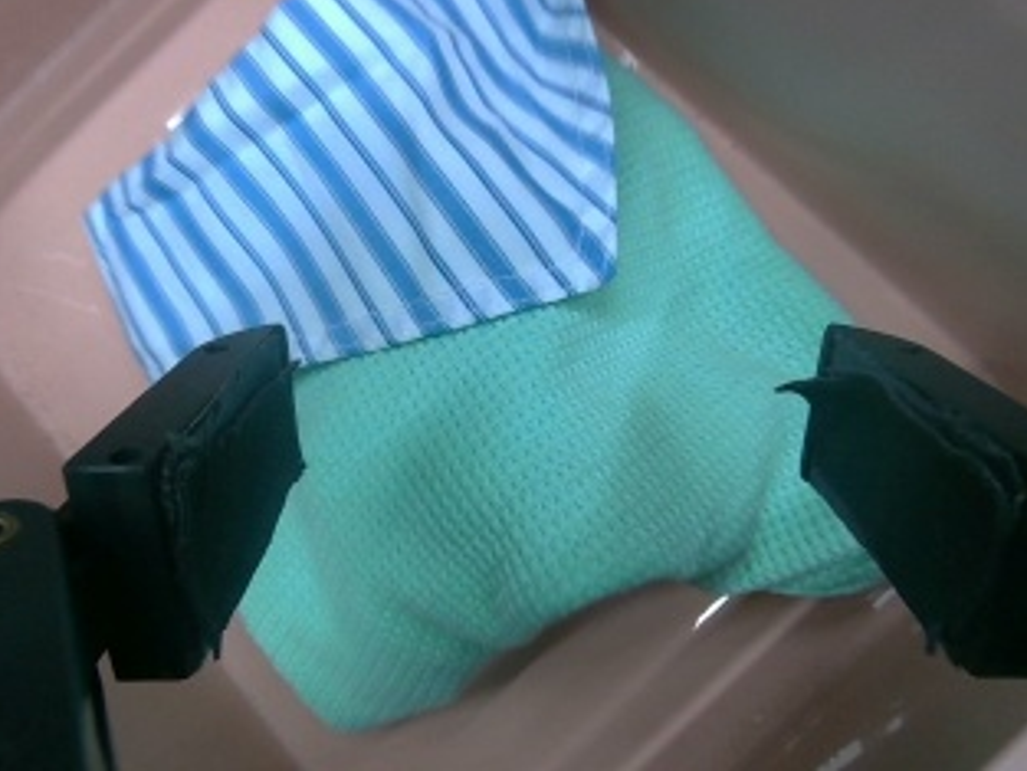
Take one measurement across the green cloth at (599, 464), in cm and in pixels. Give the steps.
True size ≈ 13.4 cm
Edges: (338, 723), (800, 266)
Size in pixels = √((800 - 338)² + (723 - 266)²) = 650 px
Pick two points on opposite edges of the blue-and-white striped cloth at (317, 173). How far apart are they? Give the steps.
True size ≈ 11.7 cm
Edges: (89, 231), (605, 102)
Size in pixels = √((605 - 89)² + (231 - 102)²) = 532 px
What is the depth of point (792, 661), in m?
0.153
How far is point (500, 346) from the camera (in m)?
0.126
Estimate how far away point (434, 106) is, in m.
0.139
